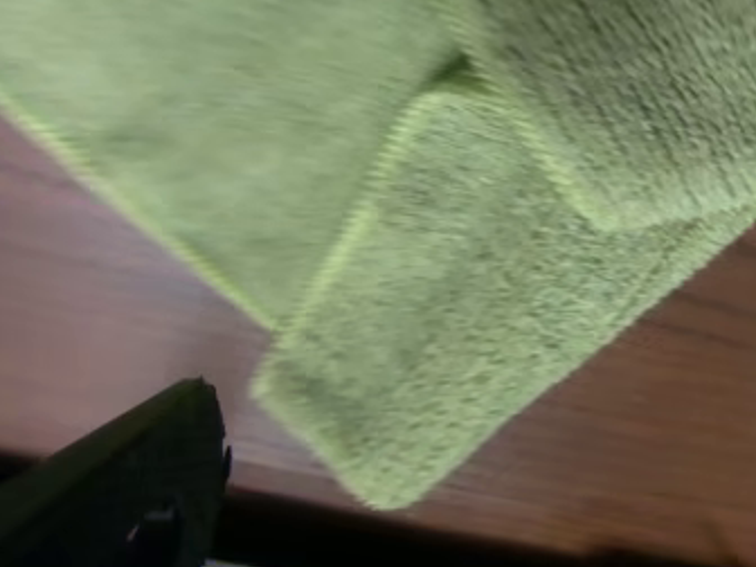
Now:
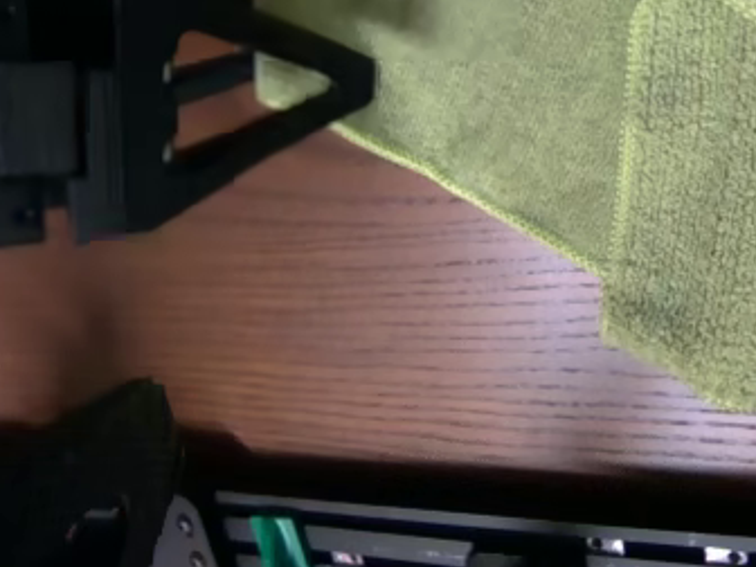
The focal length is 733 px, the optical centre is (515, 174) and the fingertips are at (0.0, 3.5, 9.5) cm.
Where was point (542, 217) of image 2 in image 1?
[218, 254]
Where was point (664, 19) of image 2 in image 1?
[451, 110]
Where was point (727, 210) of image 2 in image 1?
[443, 336]
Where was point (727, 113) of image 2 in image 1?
[481, 236]
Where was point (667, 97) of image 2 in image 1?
[419, 194]
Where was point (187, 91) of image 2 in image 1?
out of view
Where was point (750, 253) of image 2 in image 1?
[451, 387]
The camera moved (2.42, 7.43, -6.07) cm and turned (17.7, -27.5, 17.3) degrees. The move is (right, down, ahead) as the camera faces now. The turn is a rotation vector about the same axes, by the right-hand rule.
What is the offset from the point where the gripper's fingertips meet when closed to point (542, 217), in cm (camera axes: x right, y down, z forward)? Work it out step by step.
In image 1: (218, 254)
Lens distortion: small
Without the rotation = (218, 254) rotated by (-17.7, 27.5, -17.3) degrees = (646, 523)
Parallax in y = 523 − 217 = 306 px
Pixels from centre = 523 − 174 = 349 px
Depth = (focal length × move down − pixels from centre × move ahead) ÷ parallax = (733 × 7.43 − 349 × (-6.07)) ÷ 306 = (5446.19 − (-2118.43)) ÷ 306 = 7564.62 ÷ 306 = 24.7 cm
Right of the camera = (x − centre x) × depth ÷ focal length = (542 − 515) × 24.7 ÷ 733 = 0.9 cm
Down from the camera = (y − centre y) × depth ÷ focal length = (217 − 174) × 24.7 ÷ 733 = 1.4 cm
From the fingertips = (right, down, depth) − fingertips = (0.9, 1.4, 24.7) − (0.0, 3.5, 9.5) = (0.9, -2.1, 15.2) cm
Would closing now pinch that exact spot? no
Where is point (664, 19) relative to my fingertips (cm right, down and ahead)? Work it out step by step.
In image 1: (451, 110)
Lens distortion: small
Without the rotation = (451, 110) rotated by (-17.7, 27.5, -17.3) degrees = (838, 311)
Parallax in y = 311 − 19 = 292 px
Pixels from centre = 311 − 174 = 137 px
Depth = (focal length × move down − pixels from centre × move ahead) ÷ parallax = (733 × 7.43 − 137 × (-6.07)) ÷ 292 = (5446.19 − (-831.59)) ÷ 292 = 6277.78 ÷ 292 = 21.5 cm
Right of the camera = (x − centre x) × depth ÷ focal length = (664 − 515) × 21.5 ÷ 733 = 4.4 cm
Down from the camera = (y − centre y) × depth ÷ focal length = (19 − 174) × 21.5 ÷ 733 = -4.5 cm
From the fingertips = (right, down, depth) − fingertips = (4.4, -4.5, 21.5) − (0.0, 3.5, 9.5) = (4.4, -8.0, 12.0) cm
Would closing now pinch that exact spot? no
